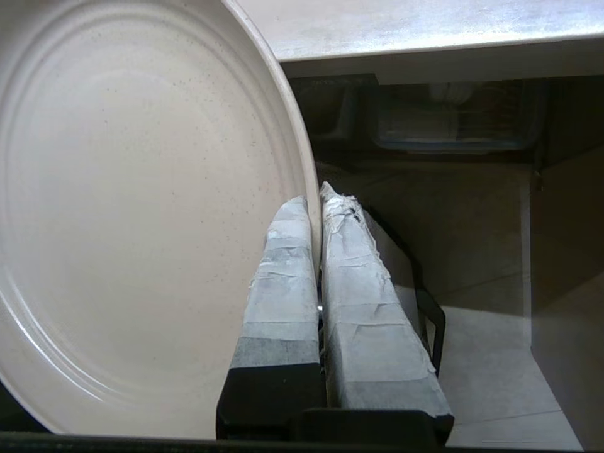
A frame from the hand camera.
<question>How far off is the dish at (117, 208) from whoever took this picture?</question>
<answer>0.176 m</answer>
<question>From the camera, how far is the spot at pixel (107, 312)?</question>
<answer>0.187 m</answer>
<question>Straight-line distance, the dish at (117, 208) to the spot at pixel (171, 415)?</question>
<answer>0.095 m</answer>
<question>Check: the spot at pixel (65, 259) nearer than 0.3 m to camera?</question>
<answer>Yep</answer>
<question>Please verify whether the lens is less than 0.079 m from the spot at pixel (20, 156).</question>
<answer>Nope</answer>
<question>So how far away from us is the spot at pixel (30, 345) in this picture?</question>
<answer>0.190 m</answer>
<question>I'd like the distance from the camera to the spot at pixel (57, 56).</question>
<answer>0.168 m</answer>
